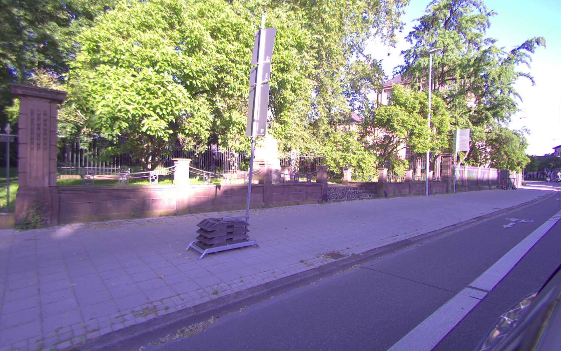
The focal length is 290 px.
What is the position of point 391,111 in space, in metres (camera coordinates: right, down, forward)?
(7.07, -3.57, 17.79)

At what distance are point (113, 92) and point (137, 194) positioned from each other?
2.58m

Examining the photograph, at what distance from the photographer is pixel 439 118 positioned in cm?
1937

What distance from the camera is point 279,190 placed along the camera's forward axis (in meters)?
10.2

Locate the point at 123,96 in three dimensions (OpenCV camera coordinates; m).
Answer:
(-2.96, -1.40, 5.59)

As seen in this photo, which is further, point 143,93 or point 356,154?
point 356,154

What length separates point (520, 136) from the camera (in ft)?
96.3

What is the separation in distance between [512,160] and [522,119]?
16.1 ft

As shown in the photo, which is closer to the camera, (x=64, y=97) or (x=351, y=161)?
(x=64, y=97)

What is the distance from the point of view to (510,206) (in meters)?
13.4

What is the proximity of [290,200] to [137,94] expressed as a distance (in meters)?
6.31

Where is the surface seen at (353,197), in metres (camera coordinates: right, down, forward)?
(3.48, 1.12, 13.20)

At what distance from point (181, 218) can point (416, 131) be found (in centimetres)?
1488

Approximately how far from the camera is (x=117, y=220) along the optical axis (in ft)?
22.0

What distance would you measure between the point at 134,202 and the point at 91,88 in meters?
2.65

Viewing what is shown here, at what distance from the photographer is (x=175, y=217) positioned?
7.38 m

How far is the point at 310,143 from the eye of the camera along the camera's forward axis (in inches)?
1356

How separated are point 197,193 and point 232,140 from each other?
5.76 ft

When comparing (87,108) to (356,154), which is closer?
(87,108)

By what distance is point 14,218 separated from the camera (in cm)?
571

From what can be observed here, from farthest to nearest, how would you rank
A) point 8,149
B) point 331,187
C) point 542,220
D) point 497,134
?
point 497,134
point 331,187
point 542,220
point 8,149

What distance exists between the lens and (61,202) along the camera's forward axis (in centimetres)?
618

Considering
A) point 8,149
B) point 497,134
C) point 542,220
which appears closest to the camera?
point 8,149
